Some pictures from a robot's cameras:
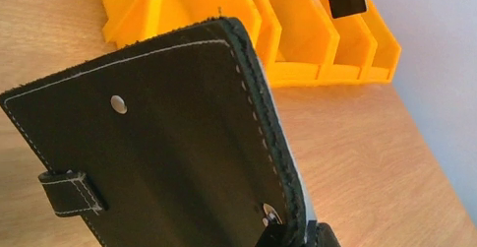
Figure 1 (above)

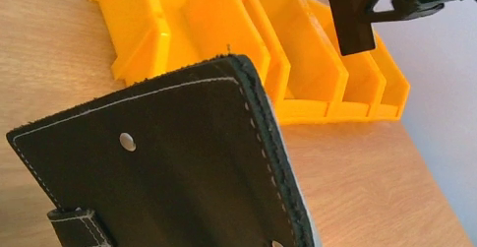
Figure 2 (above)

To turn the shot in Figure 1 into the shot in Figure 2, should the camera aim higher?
yes

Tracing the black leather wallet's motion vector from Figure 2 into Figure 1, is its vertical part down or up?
up

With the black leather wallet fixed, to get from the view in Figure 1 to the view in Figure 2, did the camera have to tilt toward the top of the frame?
yes

